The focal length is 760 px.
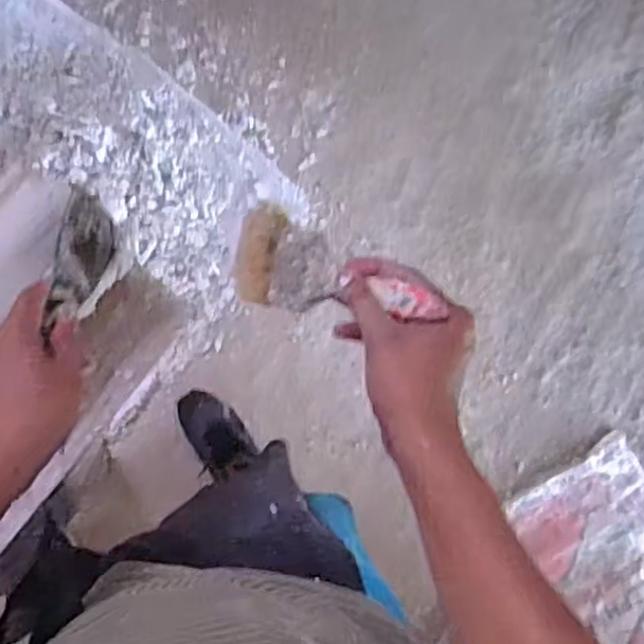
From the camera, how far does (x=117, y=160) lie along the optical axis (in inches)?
54.71

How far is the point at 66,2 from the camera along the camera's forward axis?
1.454 m

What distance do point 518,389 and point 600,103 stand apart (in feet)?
2.096

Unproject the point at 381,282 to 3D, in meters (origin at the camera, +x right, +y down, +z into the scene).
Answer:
(0.040, -0.027, 0.534)

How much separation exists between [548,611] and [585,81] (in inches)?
59.37

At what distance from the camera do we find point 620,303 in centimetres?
171.5

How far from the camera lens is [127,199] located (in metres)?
1.410

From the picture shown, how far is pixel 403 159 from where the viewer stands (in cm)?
159.1

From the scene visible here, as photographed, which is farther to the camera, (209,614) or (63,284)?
(63,284)

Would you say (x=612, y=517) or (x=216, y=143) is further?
(x=612, y=517)

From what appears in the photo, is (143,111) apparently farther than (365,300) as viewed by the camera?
Yes

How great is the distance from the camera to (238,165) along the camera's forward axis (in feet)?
4.858

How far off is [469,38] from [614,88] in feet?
1.124

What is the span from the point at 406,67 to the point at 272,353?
0.657 m

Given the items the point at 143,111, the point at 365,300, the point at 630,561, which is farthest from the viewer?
the point at 630,561

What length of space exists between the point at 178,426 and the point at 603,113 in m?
1.120

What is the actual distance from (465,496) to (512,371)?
1.226m

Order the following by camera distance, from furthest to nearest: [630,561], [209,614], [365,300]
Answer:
[630,561] → [365,300] → [209,614]

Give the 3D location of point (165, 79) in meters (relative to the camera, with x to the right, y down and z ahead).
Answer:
(-0.299, -0.457, 1.466)

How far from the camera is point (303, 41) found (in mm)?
1569

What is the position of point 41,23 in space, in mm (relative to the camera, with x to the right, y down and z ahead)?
(-524, -553, 1429)

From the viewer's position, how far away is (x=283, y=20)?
1.569m

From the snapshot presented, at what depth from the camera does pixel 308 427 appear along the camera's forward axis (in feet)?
4.758
